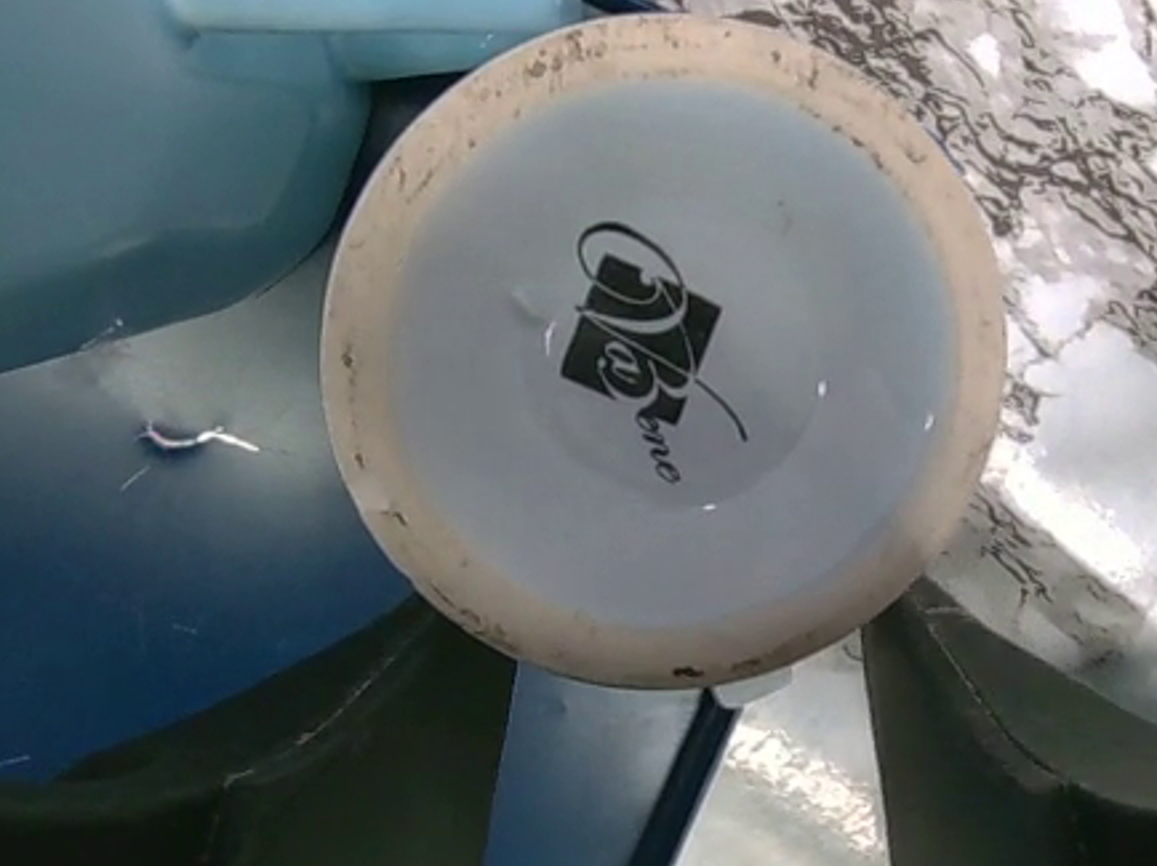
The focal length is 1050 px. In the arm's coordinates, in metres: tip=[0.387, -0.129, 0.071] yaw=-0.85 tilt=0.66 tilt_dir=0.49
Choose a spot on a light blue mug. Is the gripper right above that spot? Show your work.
Light blue mug: at (134, 33)
Going straight down, the gripper lands at: (687, 575)
Offset right in the picture ≈ -0.053 m
Offset up in the picture ≈ 0.067 m
Picture right, in the arm's axes = (cos(yaw), sin(yaw)) = (cos(-0.85), sin(-0.85)) = (0.660, -0.751)
Picture up, in the arm's axes = (-sin(yaw), cos(yaw)) = (0.751, 0.660)
Move = offset right · picture right + offset up · picture up = -0.053 · (0.660, -0.751) + 0.067 · (0.751, 0.660) = (0.015, 0.084) m
Target = tip + move = (0.387, -0.129) + (0.015, 0.084) = (0.402, -0.045) m
Length of the move = √(0.015² + 0.084²) = 0.085 m
Lined up (within 0.02 m)? 0.085 ≥ 0.02, so no
